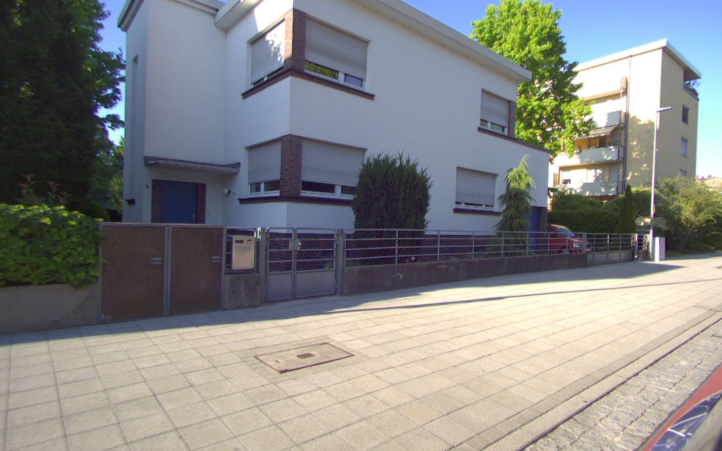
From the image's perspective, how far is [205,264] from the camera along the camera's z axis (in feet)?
19.3

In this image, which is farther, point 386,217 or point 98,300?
point 386,217

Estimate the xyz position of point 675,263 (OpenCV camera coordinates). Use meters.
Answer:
(13.19, 1.52, 17.29)

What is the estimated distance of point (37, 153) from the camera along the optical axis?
24.7 feet

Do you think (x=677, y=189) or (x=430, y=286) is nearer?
(x=430, y=286)

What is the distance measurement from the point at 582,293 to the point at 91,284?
902cm

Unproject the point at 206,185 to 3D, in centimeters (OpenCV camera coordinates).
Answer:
(-502, -126, 1311)

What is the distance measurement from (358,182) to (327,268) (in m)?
2.76

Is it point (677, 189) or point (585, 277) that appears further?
point (677, 189)

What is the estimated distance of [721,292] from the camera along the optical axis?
1033 centimetres

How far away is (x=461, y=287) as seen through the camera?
8.78 metres

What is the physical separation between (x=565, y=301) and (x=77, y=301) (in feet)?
26.3

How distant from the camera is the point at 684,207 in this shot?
28430 mm

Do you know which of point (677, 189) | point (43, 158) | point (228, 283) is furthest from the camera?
point (677, 189)

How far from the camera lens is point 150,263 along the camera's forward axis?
538 centimetres

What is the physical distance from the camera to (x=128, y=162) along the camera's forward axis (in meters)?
13.4

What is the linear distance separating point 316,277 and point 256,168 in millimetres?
5713

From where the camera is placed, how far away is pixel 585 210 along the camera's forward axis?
22.1m

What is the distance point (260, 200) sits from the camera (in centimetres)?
1130

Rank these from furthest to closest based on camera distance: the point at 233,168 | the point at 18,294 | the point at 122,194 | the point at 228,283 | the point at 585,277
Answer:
1. the point at 122,194
2. the point at 233,168
3. the point at 585,277
4. the point at 228,283
5. the point at 18,294

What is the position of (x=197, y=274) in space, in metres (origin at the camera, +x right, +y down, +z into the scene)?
(-2.35, 0.68, 5.80)

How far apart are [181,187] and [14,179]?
17.2ft

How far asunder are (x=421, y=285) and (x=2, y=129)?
8459mm
